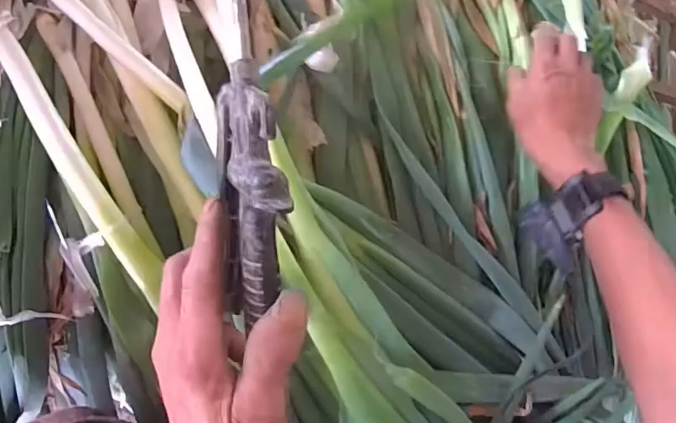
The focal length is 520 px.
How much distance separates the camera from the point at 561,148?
1.303ft

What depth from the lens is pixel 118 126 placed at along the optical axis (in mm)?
482

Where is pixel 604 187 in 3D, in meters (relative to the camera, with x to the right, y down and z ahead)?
(0.196, -0.018, 0.347)

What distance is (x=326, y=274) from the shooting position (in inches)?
16.59

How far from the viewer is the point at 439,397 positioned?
394 mm

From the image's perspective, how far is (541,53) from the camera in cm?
43.7

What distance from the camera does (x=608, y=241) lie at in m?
0.363

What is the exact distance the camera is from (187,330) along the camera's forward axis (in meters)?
0.242

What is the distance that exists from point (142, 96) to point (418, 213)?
0.295 meters

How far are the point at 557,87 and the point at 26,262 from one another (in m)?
0.511

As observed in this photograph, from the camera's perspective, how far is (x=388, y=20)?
561 millimetres

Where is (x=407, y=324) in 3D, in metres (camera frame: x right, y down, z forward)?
(0.064, 0.105, 0.469)

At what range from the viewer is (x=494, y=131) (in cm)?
55.2

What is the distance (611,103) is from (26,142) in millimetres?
625

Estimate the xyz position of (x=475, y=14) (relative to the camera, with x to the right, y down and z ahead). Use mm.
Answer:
(167, -245, 594)
